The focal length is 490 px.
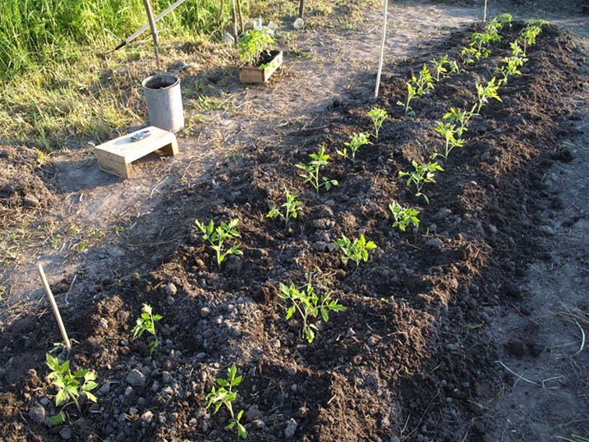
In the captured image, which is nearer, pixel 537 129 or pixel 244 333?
pixel 244 333

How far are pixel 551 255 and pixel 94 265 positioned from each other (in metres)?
3.56

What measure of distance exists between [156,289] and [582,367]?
2.77m

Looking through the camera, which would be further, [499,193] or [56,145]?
[56,145]

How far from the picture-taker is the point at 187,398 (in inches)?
104

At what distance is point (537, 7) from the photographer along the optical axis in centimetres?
1000

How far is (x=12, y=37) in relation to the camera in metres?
6.43

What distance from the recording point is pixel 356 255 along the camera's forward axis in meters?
3.40

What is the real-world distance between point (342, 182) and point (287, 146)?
92 centimetres

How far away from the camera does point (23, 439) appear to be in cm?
248

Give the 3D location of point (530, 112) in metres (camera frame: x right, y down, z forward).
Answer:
(2.68, -1.24, 5.53)

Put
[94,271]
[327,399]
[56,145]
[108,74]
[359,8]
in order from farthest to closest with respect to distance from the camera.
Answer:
[359,8]
[108,74]
[56,145]
[94,271]
[327,399]

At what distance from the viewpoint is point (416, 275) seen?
347 cm

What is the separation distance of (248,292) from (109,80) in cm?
436

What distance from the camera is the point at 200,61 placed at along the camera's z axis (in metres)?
6.95

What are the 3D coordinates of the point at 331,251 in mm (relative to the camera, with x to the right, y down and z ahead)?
(277, 231, 3647)

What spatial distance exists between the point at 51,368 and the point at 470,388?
7.83ft

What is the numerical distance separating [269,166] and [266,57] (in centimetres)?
272

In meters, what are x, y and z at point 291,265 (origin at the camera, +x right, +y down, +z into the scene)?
(-0.02, 0.33, 3.53)

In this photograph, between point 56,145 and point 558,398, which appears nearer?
point 558,398

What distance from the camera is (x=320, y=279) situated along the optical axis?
11.2 feet

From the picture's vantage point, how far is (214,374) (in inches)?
108

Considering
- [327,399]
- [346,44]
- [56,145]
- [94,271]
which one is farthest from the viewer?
[346,44]
